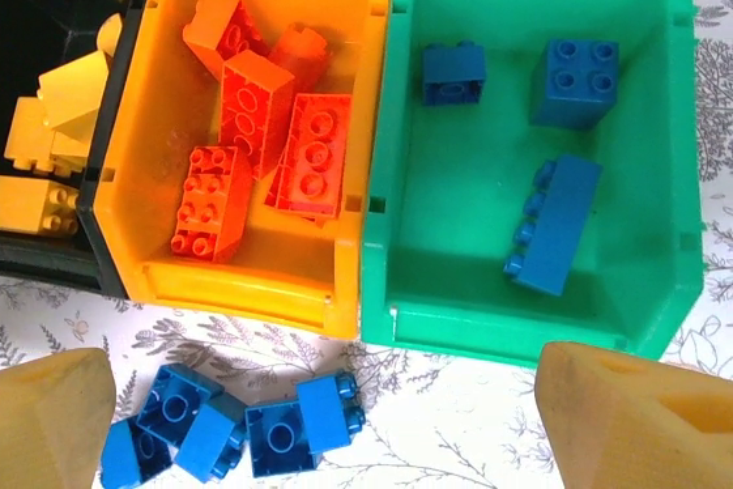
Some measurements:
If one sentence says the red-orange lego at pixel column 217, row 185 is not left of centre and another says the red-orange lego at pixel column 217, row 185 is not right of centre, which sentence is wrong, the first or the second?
the first
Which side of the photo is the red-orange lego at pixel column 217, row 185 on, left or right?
left
